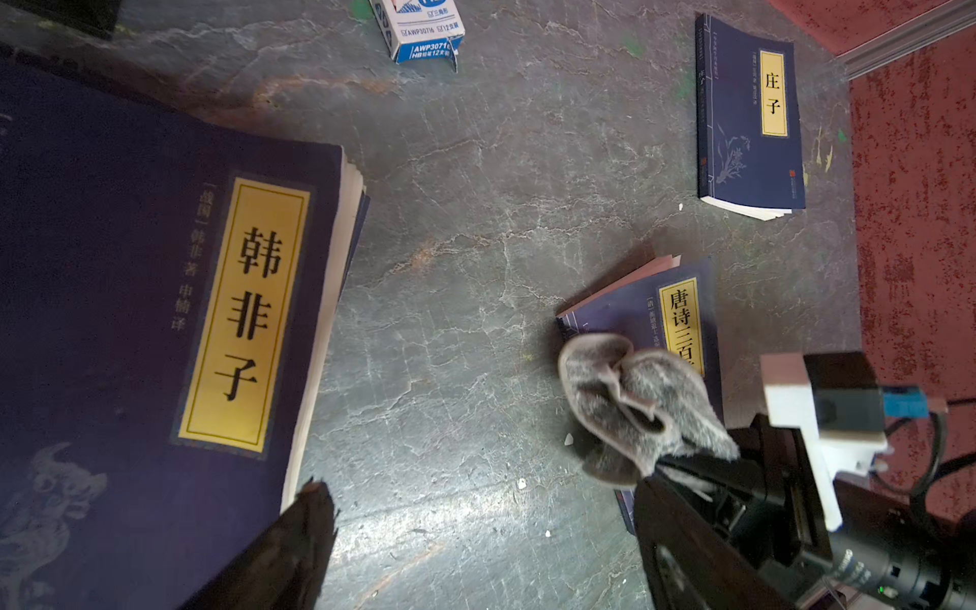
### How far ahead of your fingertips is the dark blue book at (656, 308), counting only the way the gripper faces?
19.1 centimeters

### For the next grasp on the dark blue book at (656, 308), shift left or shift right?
right

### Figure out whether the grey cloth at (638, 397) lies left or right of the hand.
right

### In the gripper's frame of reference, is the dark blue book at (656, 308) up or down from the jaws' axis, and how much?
down 4.5 centimeters

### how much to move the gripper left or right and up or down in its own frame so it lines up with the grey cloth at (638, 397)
right 10.2 centimeters, then down 6.7 centimeters

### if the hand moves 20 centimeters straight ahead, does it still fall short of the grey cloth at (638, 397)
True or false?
false

